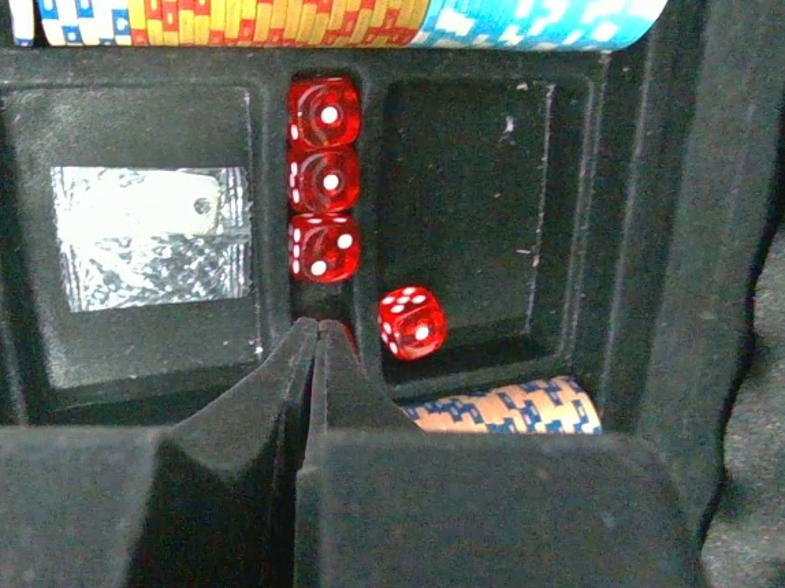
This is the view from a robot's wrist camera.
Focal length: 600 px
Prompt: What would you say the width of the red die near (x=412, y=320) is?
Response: 2.2cm.

